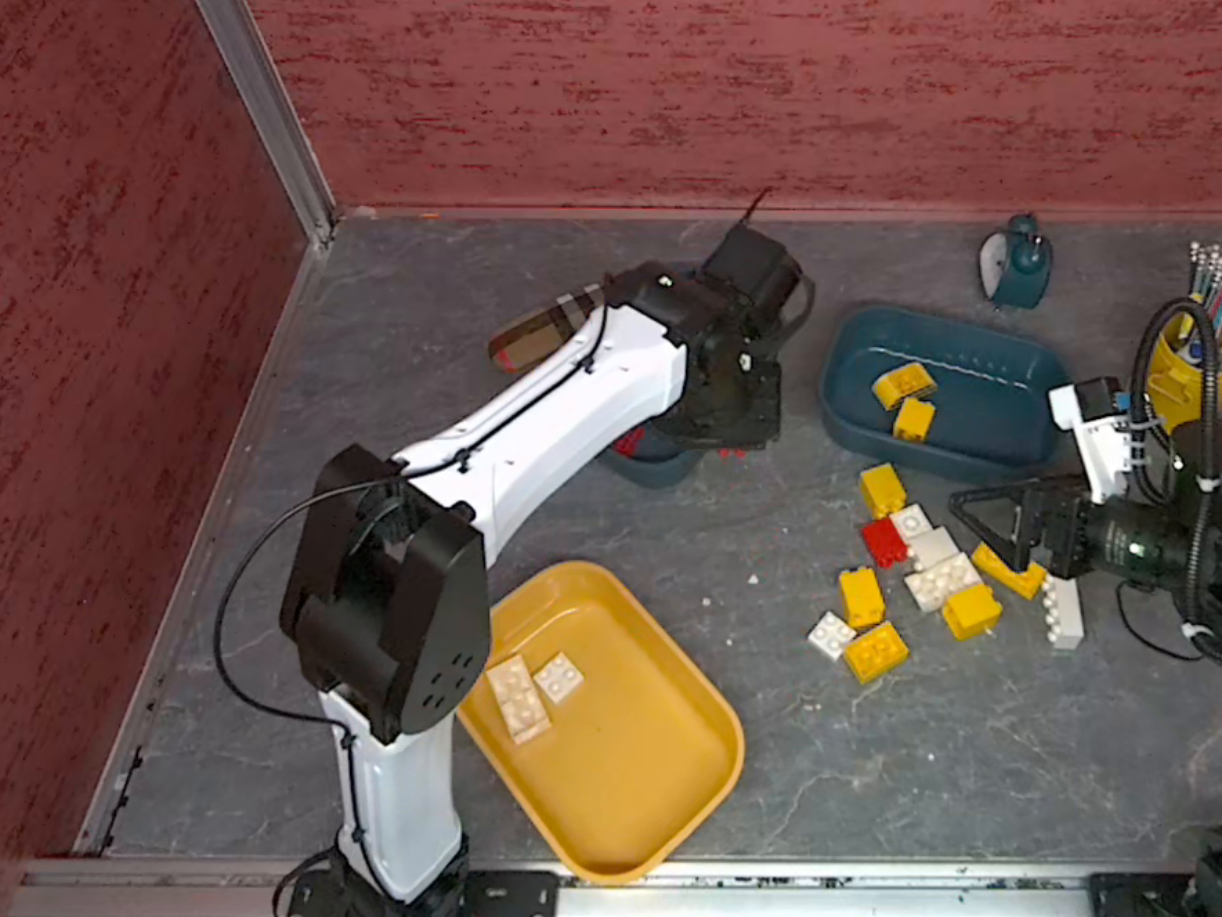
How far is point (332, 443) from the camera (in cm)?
103.7
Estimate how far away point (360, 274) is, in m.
1.192
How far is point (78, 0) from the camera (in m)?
0.838
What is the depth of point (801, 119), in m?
1.167
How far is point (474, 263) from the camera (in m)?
1.200
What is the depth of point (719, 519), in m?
0.980
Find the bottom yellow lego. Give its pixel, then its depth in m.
(874, 654), 0.888 m
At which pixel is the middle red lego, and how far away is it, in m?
(882, 538), 0.964 m
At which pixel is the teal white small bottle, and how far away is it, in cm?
(1015, 263), 110.3 cm
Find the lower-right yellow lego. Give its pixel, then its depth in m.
(973, 610), 0.899 m
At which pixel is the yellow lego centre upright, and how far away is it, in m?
(861, 596), 0.907 m
